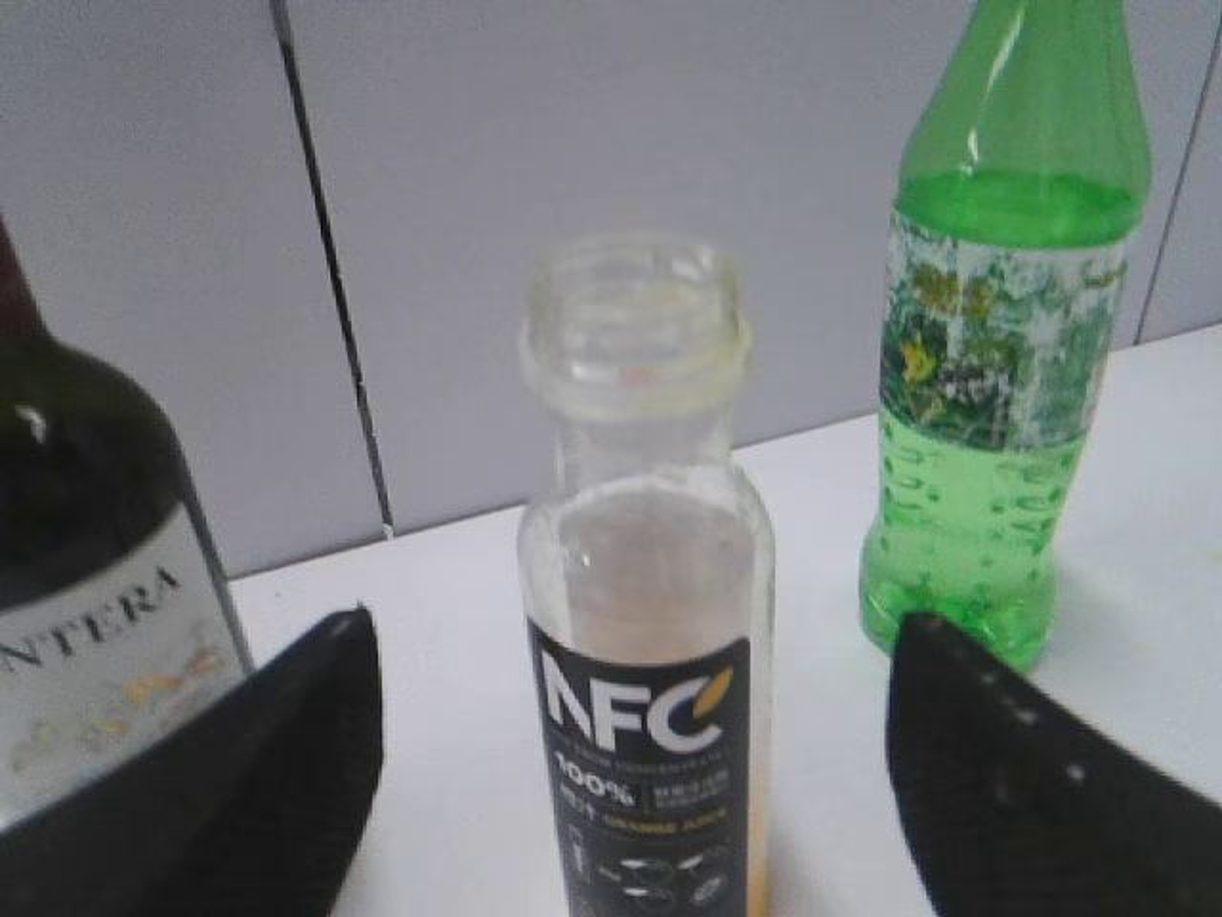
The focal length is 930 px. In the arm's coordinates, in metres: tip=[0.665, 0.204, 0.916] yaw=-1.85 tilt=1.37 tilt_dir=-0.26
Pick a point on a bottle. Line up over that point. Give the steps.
Bottle: at (646, 631)
Spot straight below the gripper: below the picture
Gap right in the picture ≈ 0.001 m
Gap up in the picture ≈ 0.042 m
Picture right, in the arm's axes = (cos(yaw), sin(yaw)) = (cos(-1.85), sin(-1.85)) = (-0.276, -0.961)
Picture up, in the arm's axes = (-sin(yaw), cos(yaw)) = (0.961, -0.276)
Move = gap right × picture right + gap up × picture up = 0.001 × (-0.276, -0.961) + 0.042 × (0.961, -0.276) = (0.040, -0.013) m
Target = tip + move = (0.665, 0.204) + (0.040, -0.013) = (0.705, 0.191) m
Length of the move = √(0.040² + (-0.013)²) = 0.042 m
Lined up to begin with (within 0.02 m)? 0.042 ≥ 0.02, so no
